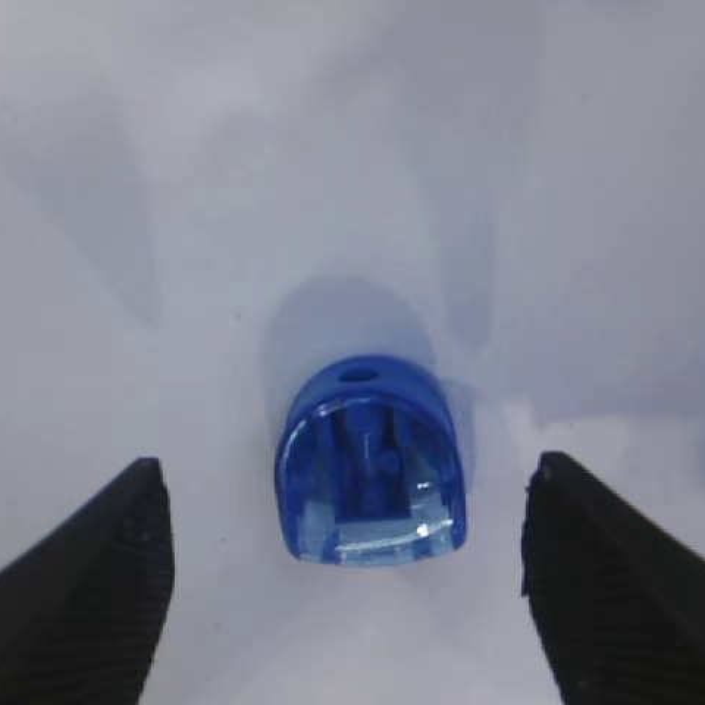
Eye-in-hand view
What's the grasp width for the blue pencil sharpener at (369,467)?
That'd be about 3.4 cm.
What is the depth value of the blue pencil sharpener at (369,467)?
The blue pencil sharpener at (369,467) sits about 13.6 cm away.
